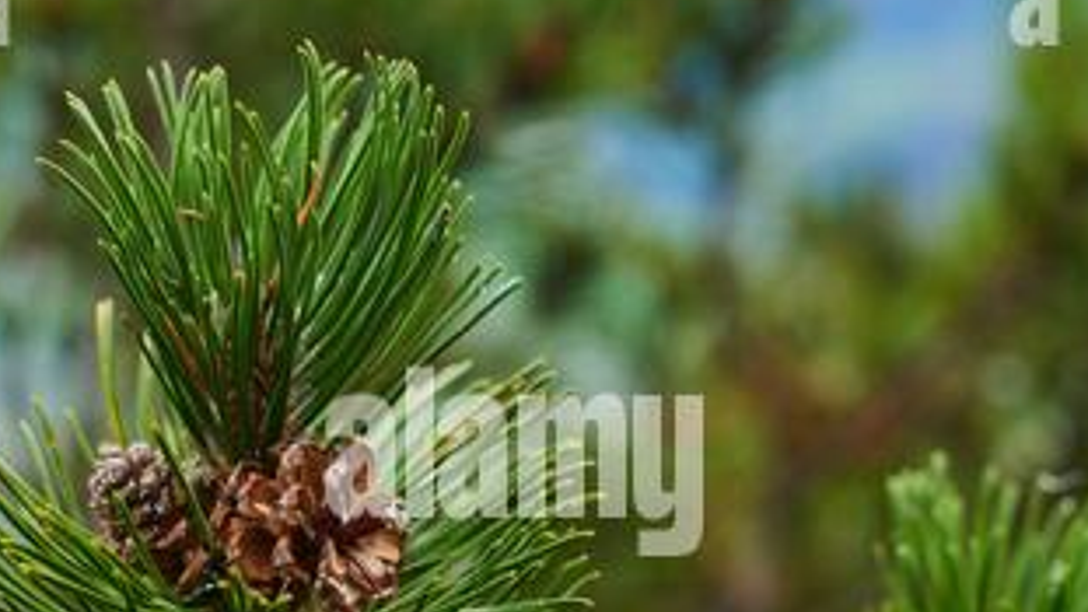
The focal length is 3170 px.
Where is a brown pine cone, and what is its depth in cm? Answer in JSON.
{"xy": [145, 512], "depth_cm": 64.2}
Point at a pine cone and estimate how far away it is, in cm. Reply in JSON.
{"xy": [313, 529], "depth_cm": 63.2}
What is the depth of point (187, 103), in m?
0.63
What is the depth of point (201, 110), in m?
0.62
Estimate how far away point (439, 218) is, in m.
0.63
